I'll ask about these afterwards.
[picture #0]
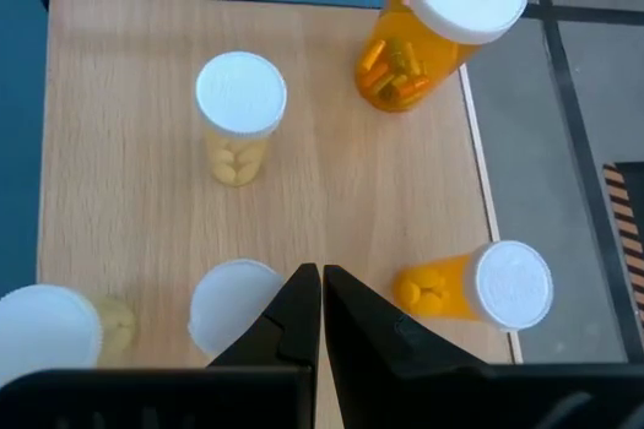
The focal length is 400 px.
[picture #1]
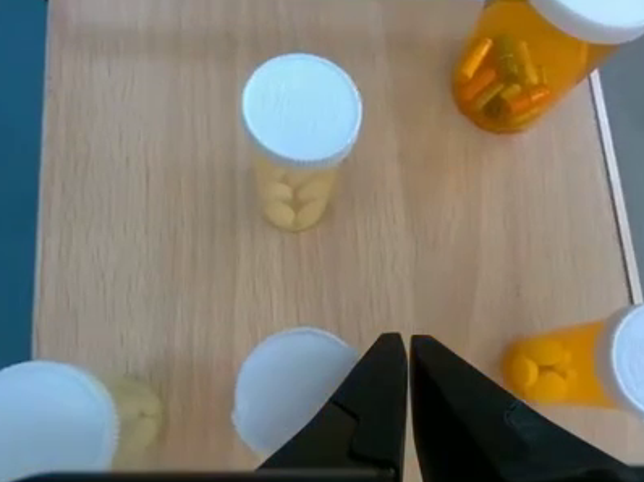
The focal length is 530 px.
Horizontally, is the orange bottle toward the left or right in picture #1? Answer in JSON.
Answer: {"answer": "right"}
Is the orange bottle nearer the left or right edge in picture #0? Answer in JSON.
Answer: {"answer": "right"}
